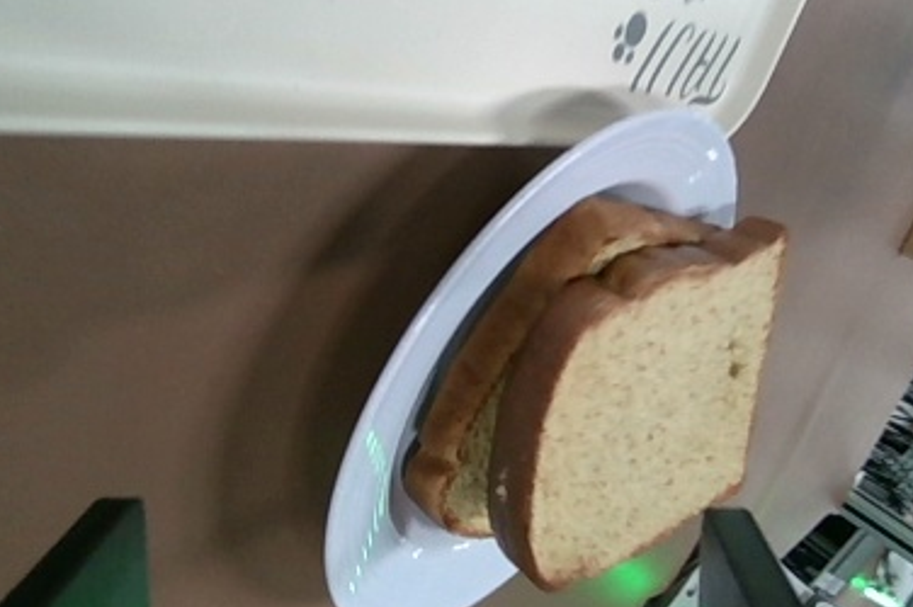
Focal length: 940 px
1. how far is the plate at (404, 566) off the gripper centerline, left or right? Give it in cm.
Left 1.8 centimeters
2. How far is the plate at (404, 566) from where the picture was taken? Give it in cm.
About 33.4 centimeters
3. Before grasping, in my camera's picture, do I need to go up or down to point straight at the plate at (404, 566)?
Down
